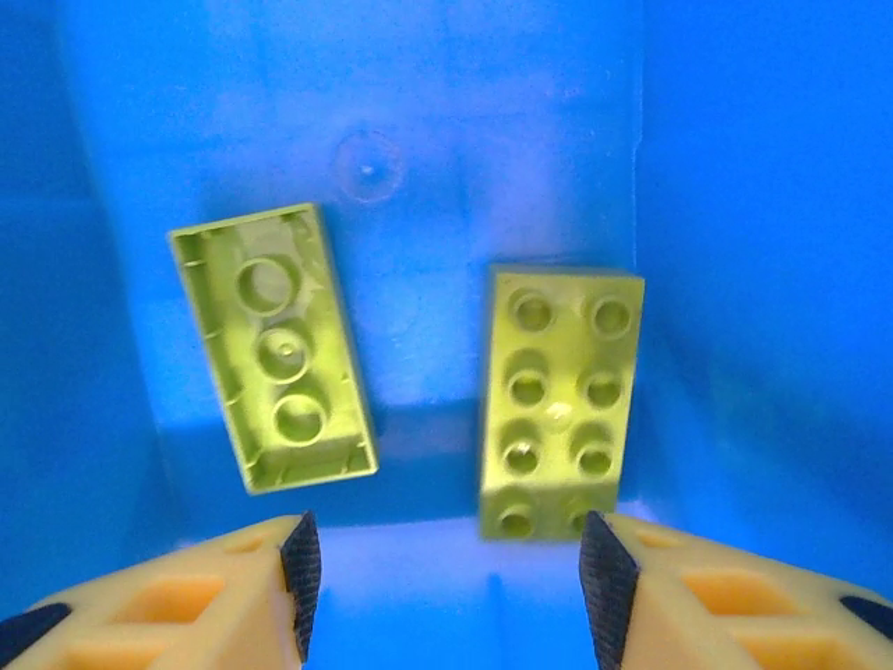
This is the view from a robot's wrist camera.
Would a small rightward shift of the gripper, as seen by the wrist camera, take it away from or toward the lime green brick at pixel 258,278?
away from
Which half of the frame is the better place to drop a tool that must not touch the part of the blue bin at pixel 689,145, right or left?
left
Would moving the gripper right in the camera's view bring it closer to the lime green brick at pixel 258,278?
no
